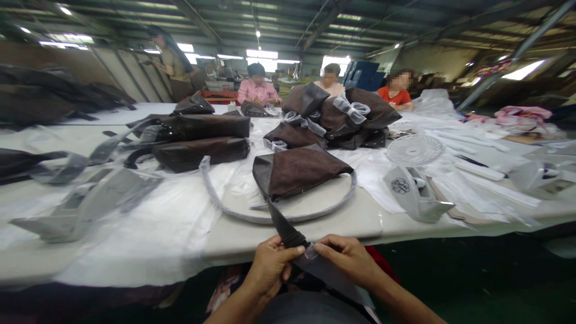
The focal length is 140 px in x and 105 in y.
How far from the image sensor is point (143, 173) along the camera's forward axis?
47.7 cm

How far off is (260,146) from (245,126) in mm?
149

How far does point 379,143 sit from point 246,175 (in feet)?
2.34

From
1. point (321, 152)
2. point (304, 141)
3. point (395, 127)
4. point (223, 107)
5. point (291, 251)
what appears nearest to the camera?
point (291, 251)

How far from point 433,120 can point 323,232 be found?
1705mm

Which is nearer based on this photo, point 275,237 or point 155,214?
point 275,237

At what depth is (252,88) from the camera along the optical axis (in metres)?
1.53

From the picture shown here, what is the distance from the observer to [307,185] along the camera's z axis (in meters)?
0.44

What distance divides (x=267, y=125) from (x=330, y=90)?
40.51 inches

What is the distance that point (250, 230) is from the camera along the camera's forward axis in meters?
0.35

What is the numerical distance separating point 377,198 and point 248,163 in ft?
1.65

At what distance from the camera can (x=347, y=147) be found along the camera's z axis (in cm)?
71.8

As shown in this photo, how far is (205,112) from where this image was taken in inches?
30.50

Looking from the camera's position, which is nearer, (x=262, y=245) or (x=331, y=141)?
(x=262, y=245)

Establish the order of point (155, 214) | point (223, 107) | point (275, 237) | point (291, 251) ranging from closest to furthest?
point (291, 251), point (275, 237), point (155, 214), point (223, 107)

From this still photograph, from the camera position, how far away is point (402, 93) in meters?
1.64

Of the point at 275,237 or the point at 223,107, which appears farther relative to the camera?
the point at 223,107

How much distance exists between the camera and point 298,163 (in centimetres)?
45.1

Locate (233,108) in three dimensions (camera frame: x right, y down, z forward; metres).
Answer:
(-0.499, -0.622, 1.257)

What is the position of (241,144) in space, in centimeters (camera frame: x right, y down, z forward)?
(-18.9, -8.7, 56.4)

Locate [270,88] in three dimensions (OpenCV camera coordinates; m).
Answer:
(-0.215, -1.093, 1.608)

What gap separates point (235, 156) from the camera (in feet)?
1.90

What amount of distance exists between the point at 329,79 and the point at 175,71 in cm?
193.0
